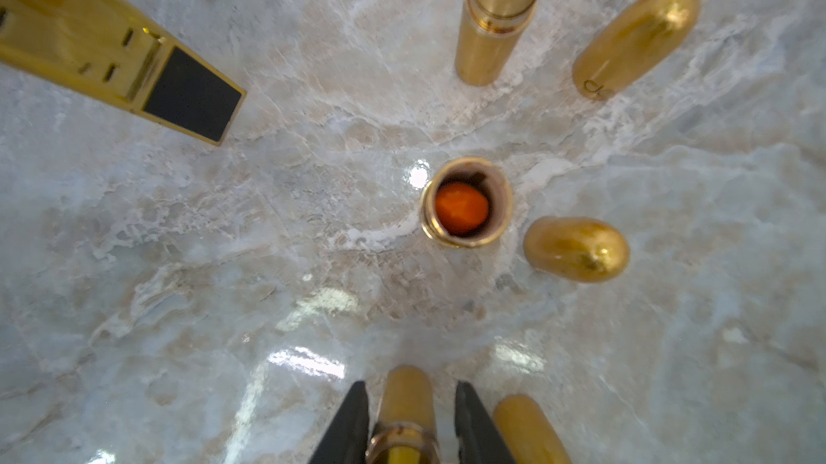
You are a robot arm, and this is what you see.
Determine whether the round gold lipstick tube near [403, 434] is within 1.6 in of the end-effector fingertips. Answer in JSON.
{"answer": true}
